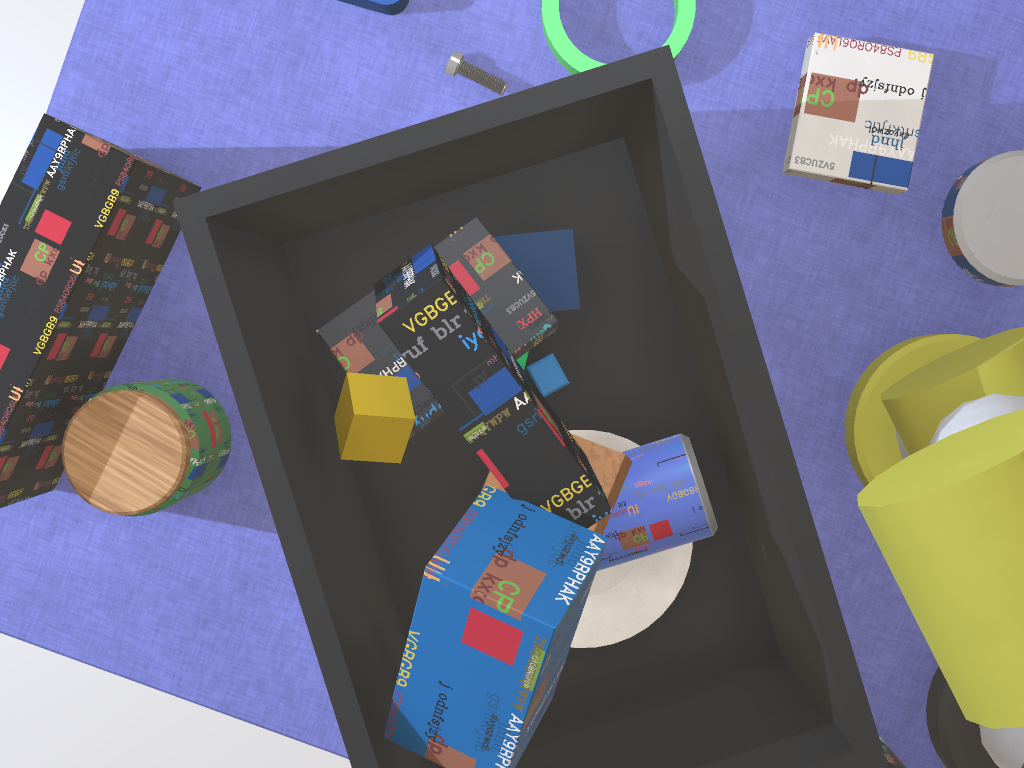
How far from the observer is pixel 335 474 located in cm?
85.9

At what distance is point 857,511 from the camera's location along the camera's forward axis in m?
0.930

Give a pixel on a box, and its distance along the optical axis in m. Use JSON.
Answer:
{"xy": [491, 633], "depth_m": 0.677}

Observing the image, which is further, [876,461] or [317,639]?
[876,461]

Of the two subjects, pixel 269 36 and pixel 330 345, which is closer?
pixel 330 345

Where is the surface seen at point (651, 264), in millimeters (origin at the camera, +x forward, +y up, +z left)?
(923, 78, -91)

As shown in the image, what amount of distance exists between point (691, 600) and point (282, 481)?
0.333 m

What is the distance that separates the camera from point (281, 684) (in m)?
0.940

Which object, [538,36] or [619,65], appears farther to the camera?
[538,36]

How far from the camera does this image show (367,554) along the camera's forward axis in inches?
34.88

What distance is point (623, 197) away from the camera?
0.921 metres

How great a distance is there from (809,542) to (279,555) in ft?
1.247

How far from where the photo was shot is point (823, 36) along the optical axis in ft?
2.926

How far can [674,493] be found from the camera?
0.846 m

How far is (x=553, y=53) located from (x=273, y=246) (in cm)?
22.0

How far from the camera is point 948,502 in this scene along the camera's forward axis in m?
0.549

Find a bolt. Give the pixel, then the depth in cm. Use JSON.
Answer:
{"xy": [474, 73], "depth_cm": 91.1}

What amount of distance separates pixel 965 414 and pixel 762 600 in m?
0.242

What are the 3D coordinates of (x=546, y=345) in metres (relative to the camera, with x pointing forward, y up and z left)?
(0.926, 0.025, -0.023)
